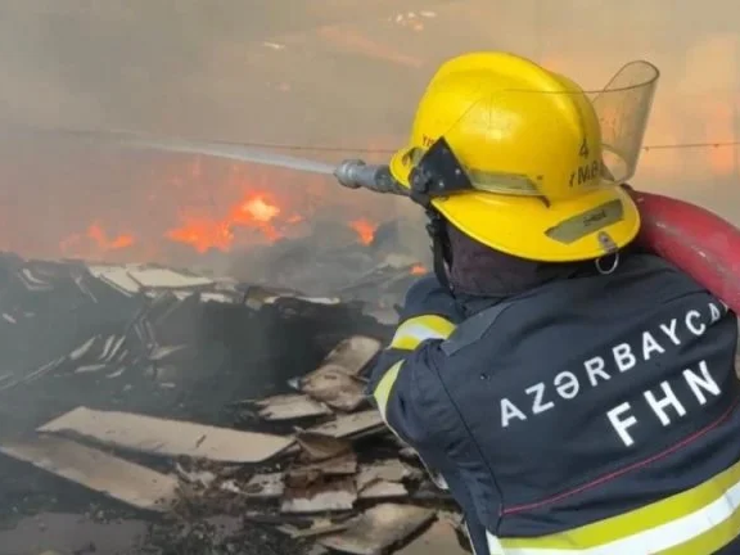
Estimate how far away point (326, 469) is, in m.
2.631
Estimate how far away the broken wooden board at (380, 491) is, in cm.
253.5
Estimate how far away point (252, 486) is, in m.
2.564
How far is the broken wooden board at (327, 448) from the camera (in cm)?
273.6
